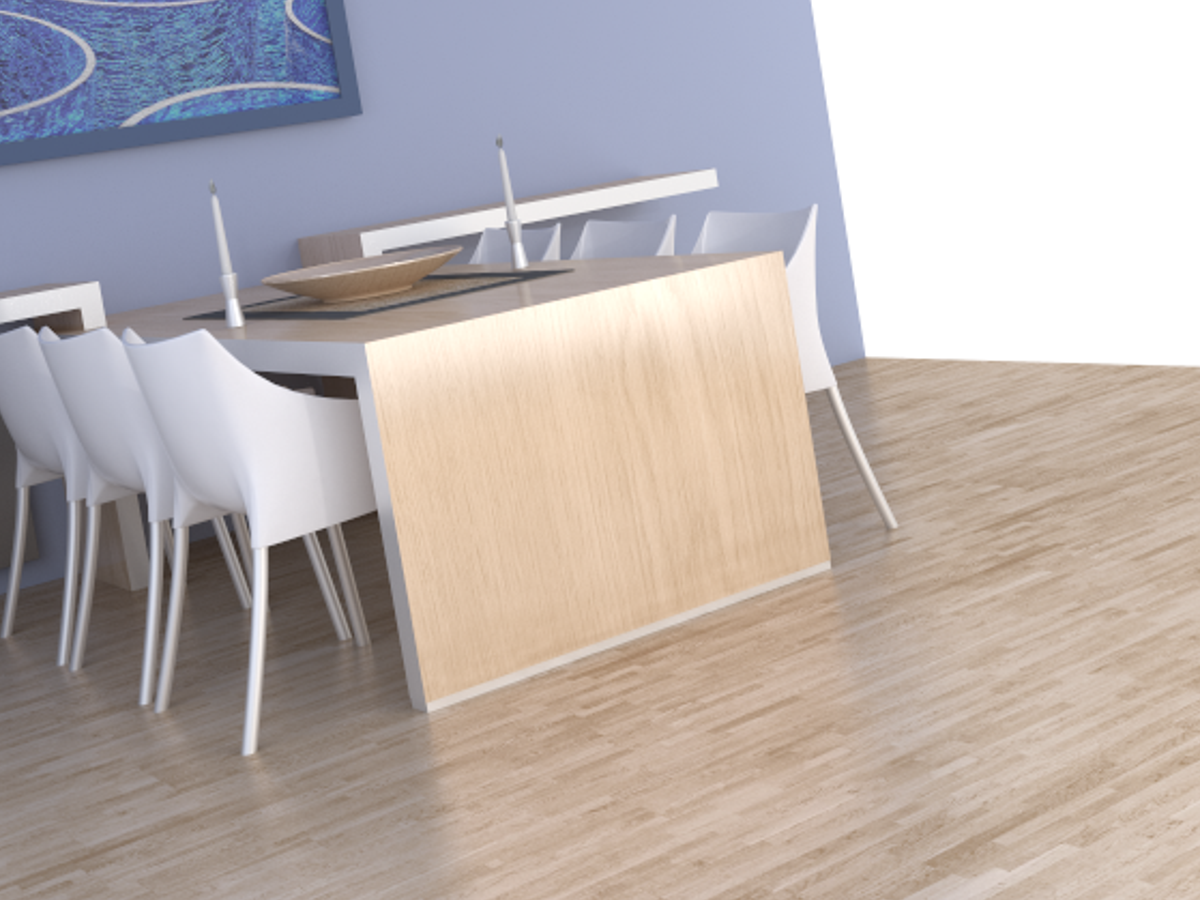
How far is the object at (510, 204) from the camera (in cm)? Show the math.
Edges: (496, 137), (521, 270)
Actual size ≈ 34.9 cm
Size in the image = sqrt((521 - 496)^2 + (270 - 137)^2) = 135 px
Focal length ≈ 1900 px
Distance from the camera = focal length * actual size / size in the image = 1900 * 34.9 / 135 = 491.2 cm
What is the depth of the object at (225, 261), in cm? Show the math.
Edges: (211, 183), (239, 327)
Actual size ≈ 34.0 cm
Size in the image = sqrt((239 - 211)^2 + (327 - 183)^2) = 147 px
Distance from the camera = focal length * actual size / size in the image = 1900 * 34.0 / 147 = 439.5 cm
